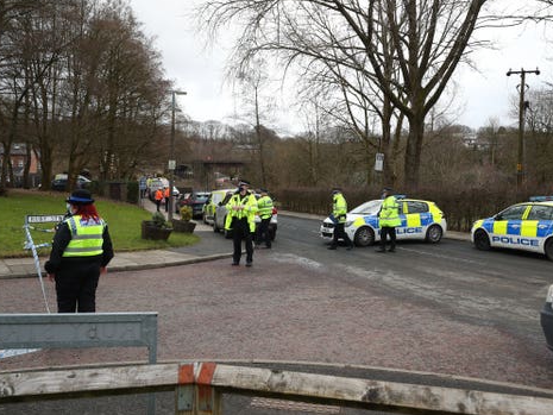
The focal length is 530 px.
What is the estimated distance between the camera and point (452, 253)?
572 inches

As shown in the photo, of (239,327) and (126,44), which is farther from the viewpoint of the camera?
(126,44)

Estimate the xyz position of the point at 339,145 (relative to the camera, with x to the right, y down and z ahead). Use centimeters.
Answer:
(566, -553, 4756)

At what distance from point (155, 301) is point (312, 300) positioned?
2.43 metres

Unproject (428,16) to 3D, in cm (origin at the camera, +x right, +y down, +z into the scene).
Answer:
(610, -767, 2108)

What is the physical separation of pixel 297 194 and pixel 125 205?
1215 centimetres

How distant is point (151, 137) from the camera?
40.2m

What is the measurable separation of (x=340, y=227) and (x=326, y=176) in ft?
117

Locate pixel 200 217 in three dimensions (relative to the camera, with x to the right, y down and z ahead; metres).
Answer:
(-4.07, 0.51, 29.04)

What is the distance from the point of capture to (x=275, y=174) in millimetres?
57670

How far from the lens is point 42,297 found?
8.60 meters

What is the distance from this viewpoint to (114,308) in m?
7.92

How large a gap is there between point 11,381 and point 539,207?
45.2 ft

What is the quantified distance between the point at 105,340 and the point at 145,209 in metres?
32.4

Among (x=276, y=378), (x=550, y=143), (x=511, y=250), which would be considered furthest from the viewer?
(x=550, y=143)

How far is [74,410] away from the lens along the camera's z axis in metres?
4.08

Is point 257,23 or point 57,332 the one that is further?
point 257,23

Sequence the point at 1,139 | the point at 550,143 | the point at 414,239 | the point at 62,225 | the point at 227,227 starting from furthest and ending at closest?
the point at 550,143 > the point at 1,139 > the point at 414,239 > the point at 227,227 > the point at 62,225

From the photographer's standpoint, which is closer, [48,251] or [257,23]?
[48,251]

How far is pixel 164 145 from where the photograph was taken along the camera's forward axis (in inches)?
1692

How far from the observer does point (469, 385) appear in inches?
180

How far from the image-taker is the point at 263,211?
1547 centimetres

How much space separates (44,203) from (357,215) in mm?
18982
